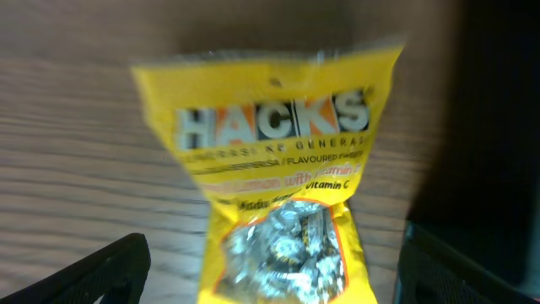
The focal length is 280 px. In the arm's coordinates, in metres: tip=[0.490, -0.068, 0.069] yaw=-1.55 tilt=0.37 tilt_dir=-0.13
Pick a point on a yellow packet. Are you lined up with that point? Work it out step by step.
Yellow packet: at (263, 119)
Spot straight below the gripper: (266, 220)
Error right in the image ≈ -0.001 m
Error up in the image ≈ 0.045 m
Image right, in the arm's axes = (cos(yaw), sin(yaw)) = (cos(-1.55), sin(-1.55)) = (0.021, -1.000)
Image up, in the arm's axes = (-sin(yaw), cos(yaw)) = (1.000, 0.021)
Move = error right · image right + error up · image up = -0.001 · (0.021, -1.000) + 0.045 · (1.000, 0.021) = (0.045, 0.002) m
New position = tip + move = (0.490, -0.068) + (0.045, 0.002) = (0.535, -0.066) m
Length of the move = √(0.045² + 0.002²) = 0.045 m
Lined up (within 0.02 m)? 0.045 ≥ 0.02, so no
